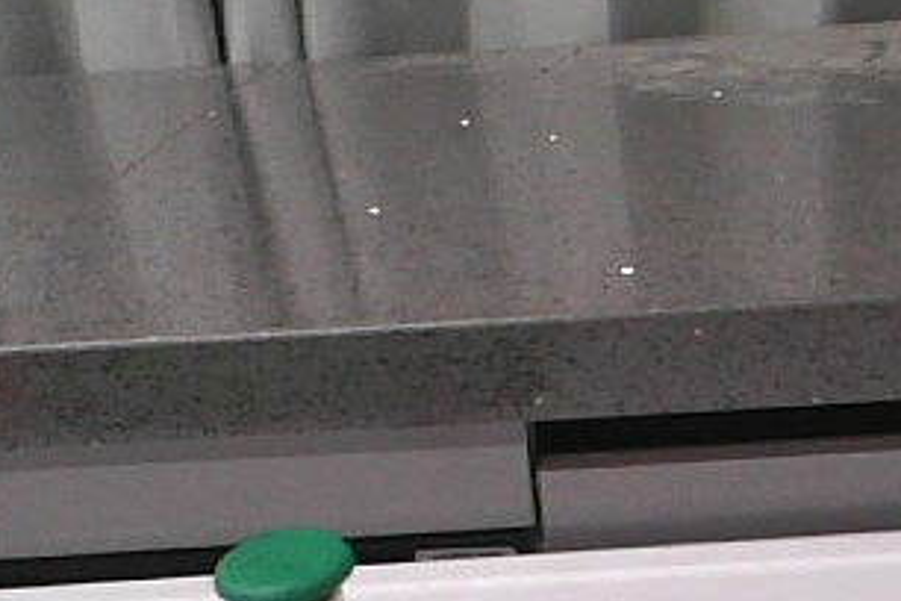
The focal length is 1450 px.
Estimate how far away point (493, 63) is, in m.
1.013
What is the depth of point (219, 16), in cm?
107.1
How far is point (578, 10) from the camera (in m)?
1.067
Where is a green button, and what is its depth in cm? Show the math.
Pixel: (281, 573)
Edge pixels: (216, 570), (351, 570)
Size in pixels = 351 - 216 = 135 px
Actual size: about 3.7 cm
Distance from the camera = focal length * actual size / size in pixels = 1450 * 3.7 / 135 = 39.7 cm
